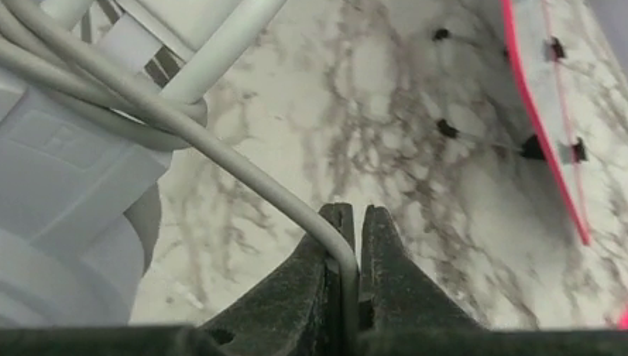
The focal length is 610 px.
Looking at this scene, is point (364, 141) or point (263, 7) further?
point (364, 141)

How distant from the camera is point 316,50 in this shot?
2.200 feet

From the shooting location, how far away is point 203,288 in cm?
50.9

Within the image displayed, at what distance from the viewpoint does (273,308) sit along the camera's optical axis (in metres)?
0.086

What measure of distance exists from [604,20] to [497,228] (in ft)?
1.399

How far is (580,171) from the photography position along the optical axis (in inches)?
26.30

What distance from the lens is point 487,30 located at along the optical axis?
0.757 metres

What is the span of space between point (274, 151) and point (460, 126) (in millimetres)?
213

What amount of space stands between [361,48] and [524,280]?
30.7 centimetres

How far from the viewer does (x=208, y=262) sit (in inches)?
20.55

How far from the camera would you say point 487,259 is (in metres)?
0.581

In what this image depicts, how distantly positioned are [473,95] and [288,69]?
0.216 meters

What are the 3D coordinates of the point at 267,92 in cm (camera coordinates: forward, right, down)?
(62.6, -4.5, -8.7)

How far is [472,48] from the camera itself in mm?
733

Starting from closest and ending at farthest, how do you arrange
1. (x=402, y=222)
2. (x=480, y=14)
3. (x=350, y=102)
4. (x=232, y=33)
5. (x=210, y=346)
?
1. (x=210, y=346)
2. (x=232, y=33)
3. (x=402, y=222)
4. (x=350, y=102)
5. (x=480, y=14)

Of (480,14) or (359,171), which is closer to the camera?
(359,171)

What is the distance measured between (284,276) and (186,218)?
0.449 metres

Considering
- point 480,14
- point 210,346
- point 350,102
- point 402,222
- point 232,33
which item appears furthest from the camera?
point 480,14

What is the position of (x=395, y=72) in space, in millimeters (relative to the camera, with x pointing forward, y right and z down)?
(681, 94, -119)

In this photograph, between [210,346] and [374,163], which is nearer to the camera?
[210,346]

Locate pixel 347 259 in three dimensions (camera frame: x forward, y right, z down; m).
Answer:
(0.109, 0.006, 0.014)

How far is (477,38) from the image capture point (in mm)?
744

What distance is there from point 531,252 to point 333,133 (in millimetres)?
231
